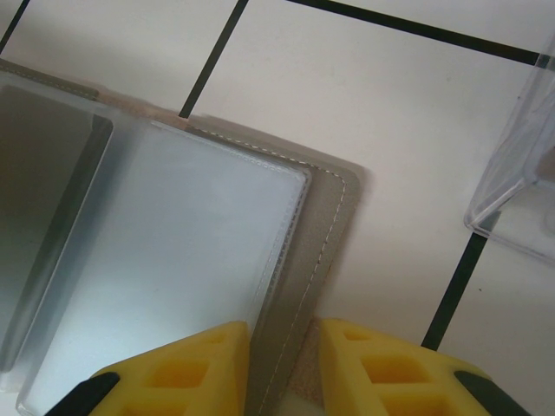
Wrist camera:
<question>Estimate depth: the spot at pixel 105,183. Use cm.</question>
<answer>It's 11.1 centimeters away.</answer>
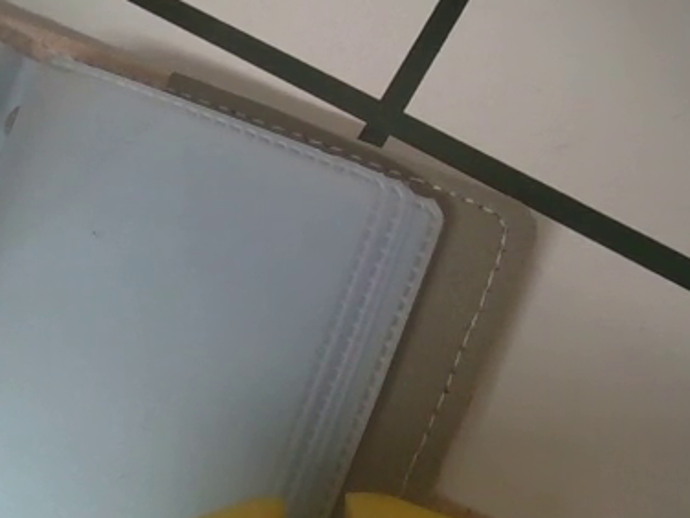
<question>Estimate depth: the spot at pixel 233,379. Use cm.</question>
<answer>It's 9.6 centimeters away.</answer>
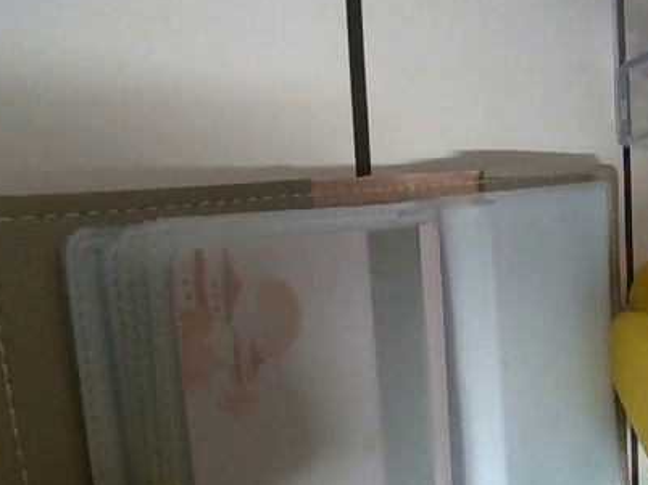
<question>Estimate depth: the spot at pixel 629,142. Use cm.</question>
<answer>It's 18.7 centimeters away.</answer>
